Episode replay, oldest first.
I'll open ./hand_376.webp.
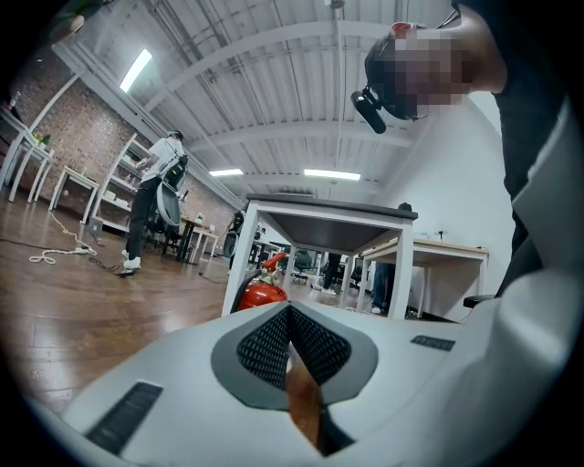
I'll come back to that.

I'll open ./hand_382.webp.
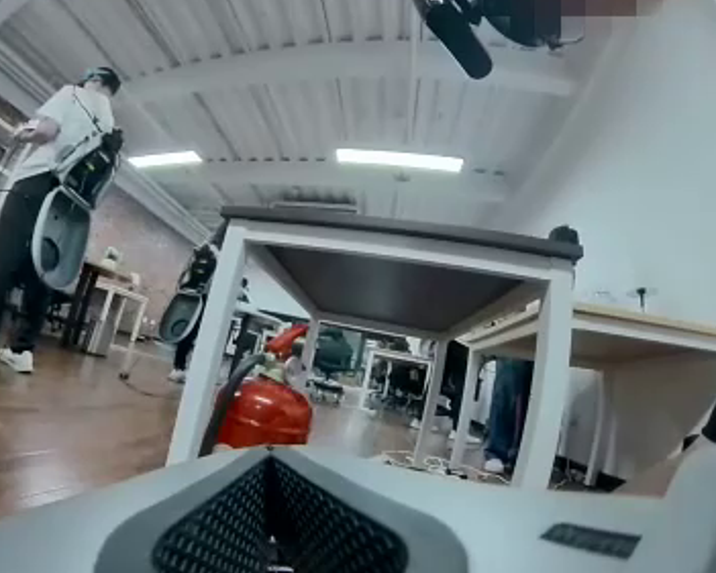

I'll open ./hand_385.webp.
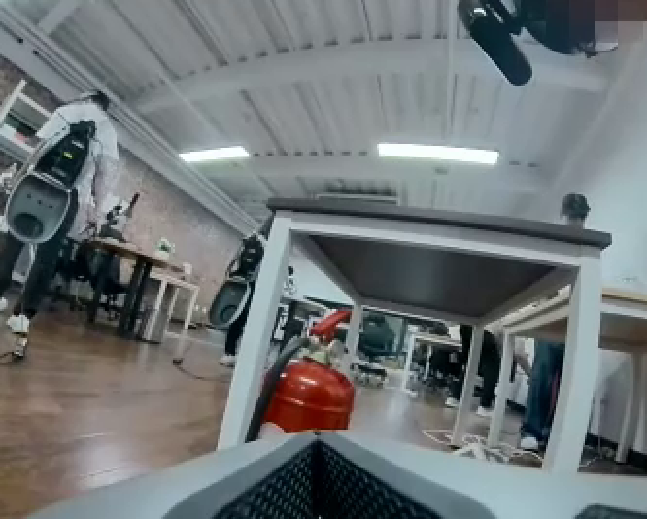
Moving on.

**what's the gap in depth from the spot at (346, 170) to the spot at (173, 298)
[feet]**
2.1 feet

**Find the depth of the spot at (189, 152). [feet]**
12.3 feet

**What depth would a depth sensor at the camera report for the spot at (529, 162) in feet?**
10.6 feet

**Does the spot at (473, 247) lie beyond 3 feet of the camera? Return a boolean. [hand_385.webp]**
False

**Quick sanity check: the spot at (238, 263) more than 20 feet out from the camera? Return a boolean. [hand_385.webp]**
False

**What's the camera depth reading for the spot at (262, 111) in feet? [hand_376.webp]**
7.0 feet

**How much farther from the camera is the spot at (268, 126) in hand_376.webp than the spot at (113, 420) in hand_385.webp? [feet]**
5.4 feet

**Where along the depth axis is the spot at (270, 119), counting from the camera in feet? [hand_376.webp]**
7.6 feet

